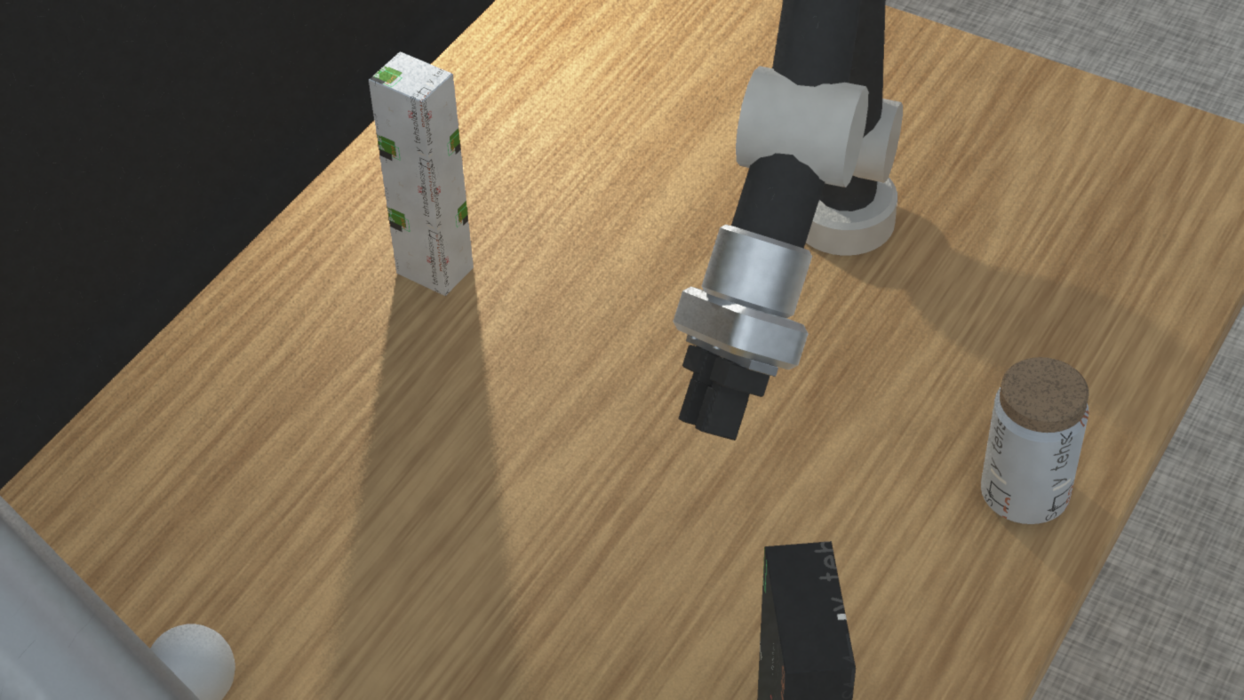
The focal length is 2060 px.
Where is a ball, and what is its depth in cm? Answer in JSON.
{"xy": [198, 659], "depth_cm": 129.3}
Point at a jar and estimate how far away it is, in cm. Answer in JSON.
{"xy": [1035, 441], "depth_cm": 134.8}
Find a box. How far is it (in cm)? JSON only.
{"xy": [422, 171], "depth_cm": 149.1}
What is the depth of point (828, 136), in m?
1.211
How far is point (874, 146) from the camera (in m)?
1.524
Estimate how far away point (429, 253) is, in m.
1.554
